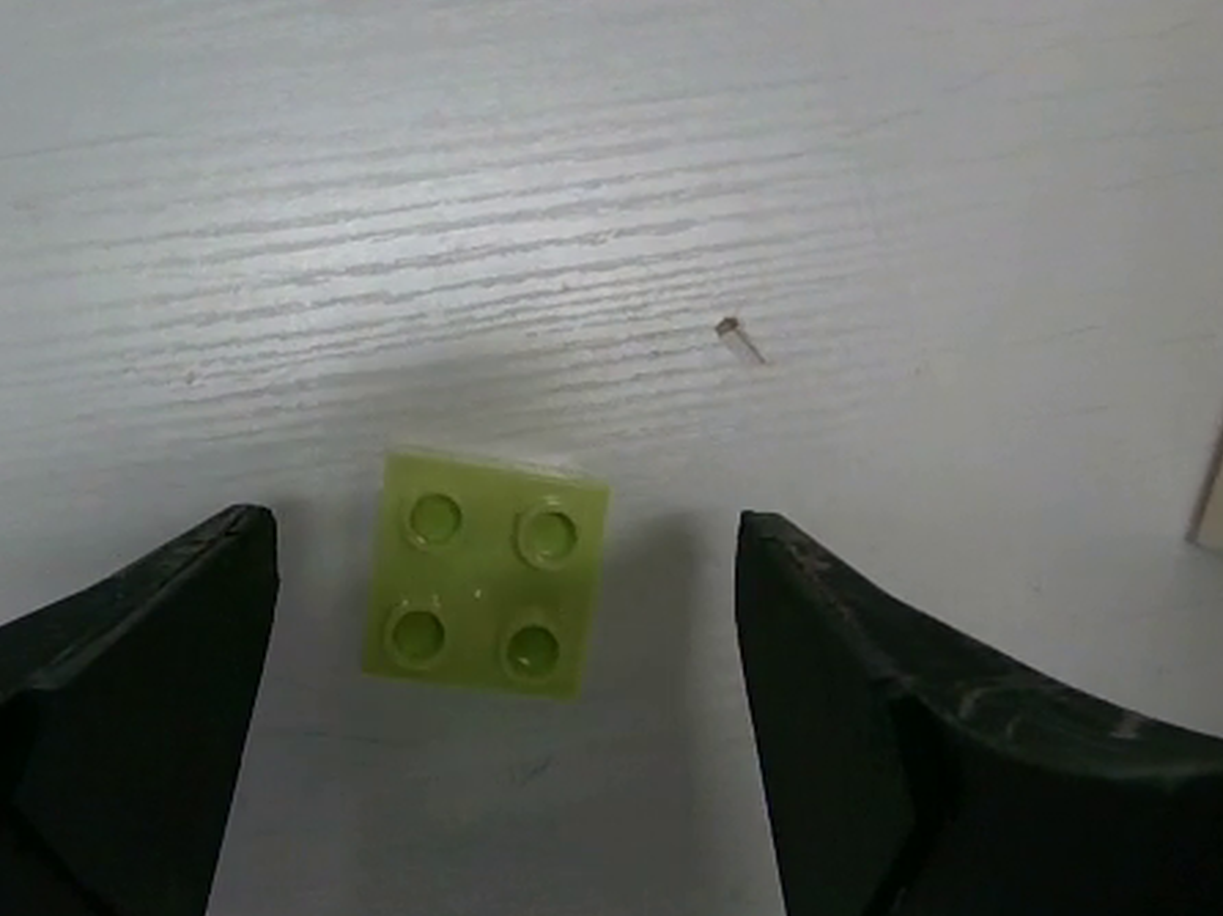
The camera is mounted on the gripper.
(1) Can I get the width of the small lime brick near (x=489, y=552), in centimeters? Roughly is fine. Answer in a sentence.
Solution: From the image, the width of the small lime brick near (x=489, y=552) is estimated at 3cm.
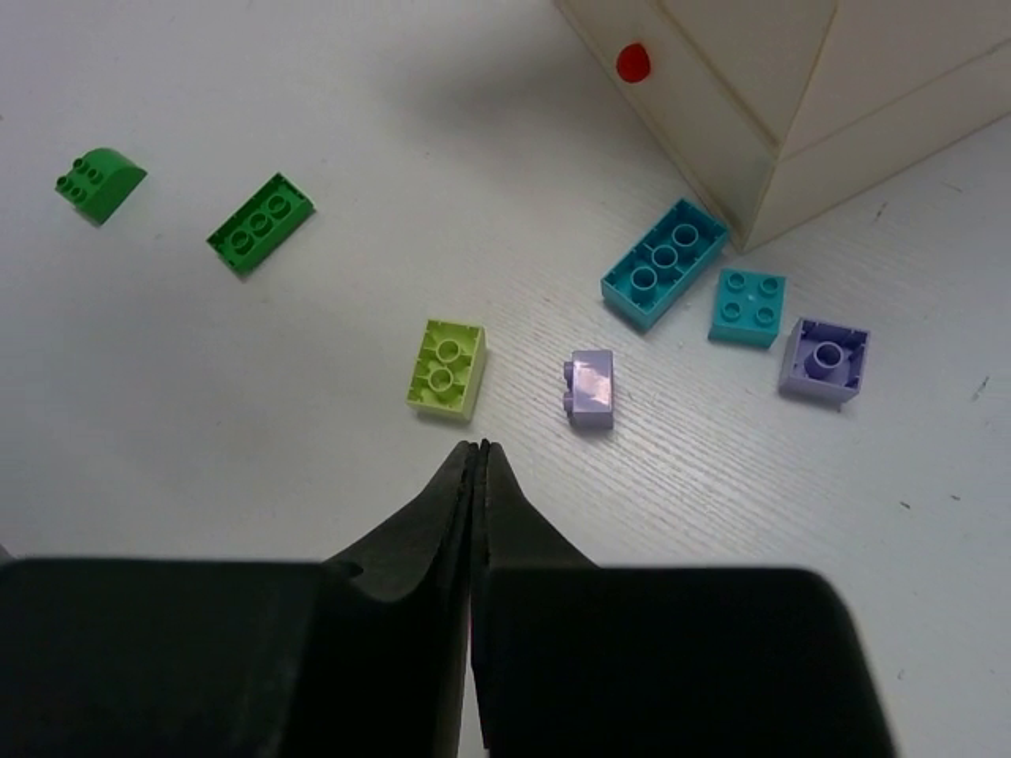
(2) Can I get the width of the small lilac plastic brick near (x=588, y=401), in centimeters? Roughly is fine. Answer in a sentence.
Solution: From the image, the width of the small lilac plastic brick near (x=588, y=401) is estimated at 2cm.
